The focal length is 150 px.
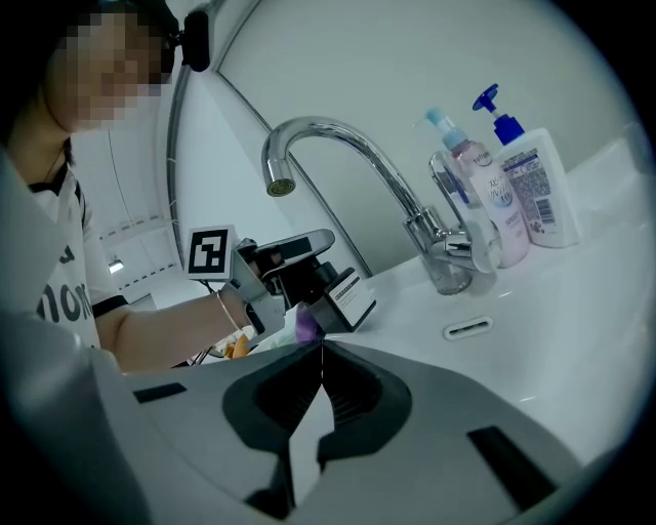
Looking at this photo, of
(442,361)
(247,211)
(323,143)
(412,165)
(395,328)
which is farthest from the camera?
(247,211)

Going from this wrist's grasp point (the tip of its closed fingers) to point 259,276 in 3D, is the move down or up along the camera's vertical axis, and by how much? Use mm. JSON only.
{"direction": "up", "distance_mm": 40}

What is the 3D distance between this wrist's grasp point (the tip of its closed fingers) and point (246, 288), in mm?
99

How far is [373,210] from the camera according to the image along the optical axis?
424 millimetres

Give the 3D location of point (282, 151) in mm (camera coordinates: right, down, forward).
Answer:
(-35, -92, 105)

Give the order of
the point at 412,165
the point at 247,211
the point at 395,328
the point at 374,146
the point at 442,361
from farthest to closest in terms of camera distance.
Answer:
the point at 247,211
the point at 412,165
the point at 395,328
the point at 374,146
the point at 442,361

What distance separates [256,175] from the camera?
39.1 cm

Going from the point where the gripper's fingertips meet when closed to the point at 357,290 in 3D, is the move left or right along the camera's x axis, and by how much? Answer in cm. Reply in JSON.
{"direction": "right", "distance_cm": 4.9}

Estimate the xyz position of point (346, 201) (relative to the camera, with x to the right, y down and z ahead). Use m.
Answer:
(0.066, -0.201, 0.459)

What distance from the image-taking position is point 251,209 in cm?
46.2

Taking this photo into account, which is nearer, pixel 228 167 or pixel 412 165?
pixel 412 165

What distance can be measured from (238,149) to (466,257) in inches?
24.81

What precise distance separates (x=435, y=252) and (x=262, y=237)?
0.46 m

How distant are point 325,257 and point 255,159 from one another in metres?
0.38

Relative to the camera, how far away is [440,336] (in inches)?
5.38

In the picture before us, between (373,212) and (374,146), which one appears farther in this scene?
(373,212)

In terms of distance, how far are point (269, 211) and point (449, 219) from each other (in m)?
0.48

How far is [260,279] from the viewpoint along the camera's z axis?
0.18m

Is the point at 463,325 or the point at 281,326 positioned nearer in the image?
the point at 463,325

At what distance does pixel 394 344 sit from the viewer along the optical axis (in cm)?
17.5

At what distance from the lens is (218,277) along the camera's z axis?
150 millimetres

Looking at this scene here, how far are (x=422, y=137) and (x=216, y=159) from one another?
0.75 meters

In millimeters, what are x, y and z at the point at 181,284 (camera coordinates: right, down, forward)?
(-3056, 393, 2589)

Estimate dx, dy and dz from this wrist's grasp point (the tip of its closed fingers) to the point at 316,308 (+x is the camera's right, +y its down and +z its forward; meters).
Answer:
(-0.007, 0.008, 0.112)

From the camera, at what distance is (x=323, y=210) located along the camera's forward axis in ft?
1.68

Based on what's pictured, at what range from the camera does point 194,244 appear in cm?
15.2

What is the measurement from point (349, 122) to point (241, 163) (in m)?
0.36
